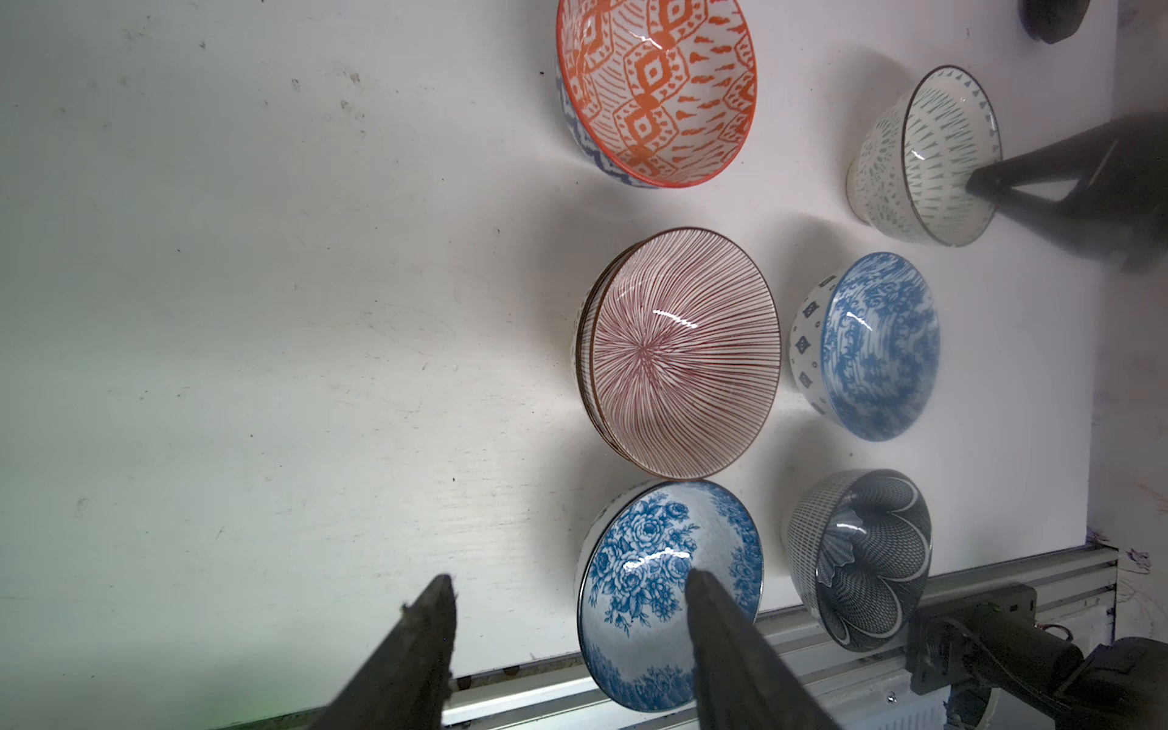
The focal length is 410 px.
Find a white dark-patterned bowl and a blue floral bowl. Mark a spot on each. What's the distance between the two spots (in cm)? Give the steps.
White dark-patterned bowl: at (858, 530), depth ≈ 32.3 cm
Blue floral bowl: at (865, 333), depth ≈ 32.0 cm
Offset across the image ≈ 14.6 cm
Depth offset = 32.3 − 32.0 = 0.3 cm
Straight-line distance = √(offset across the image² + depth offset²) = √(14.6² + 0.3²) = 14.6 cm
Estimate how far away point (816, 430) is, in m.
0.332
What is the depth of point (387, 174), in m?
0.215
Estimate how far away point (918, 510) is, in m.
0.295
